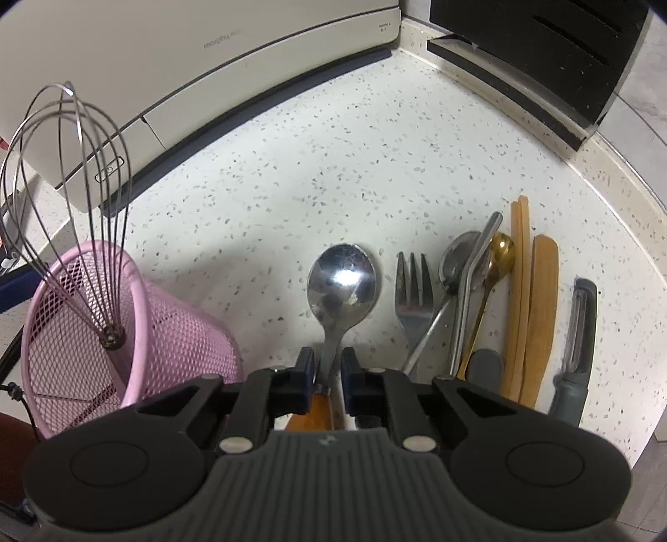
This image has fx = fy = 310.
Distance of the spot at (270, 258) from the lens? approx. 20 centimetres
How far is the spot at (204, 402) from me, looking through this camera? approx. 7 centimetres
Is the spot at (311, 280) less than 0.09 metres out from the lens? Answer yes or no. no
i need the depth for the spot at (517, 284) approx. 17 centimetres
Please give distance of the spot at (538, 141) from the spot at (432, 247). approx. 17 centimetres
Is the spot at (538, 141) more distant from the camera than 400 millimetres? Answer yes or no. no
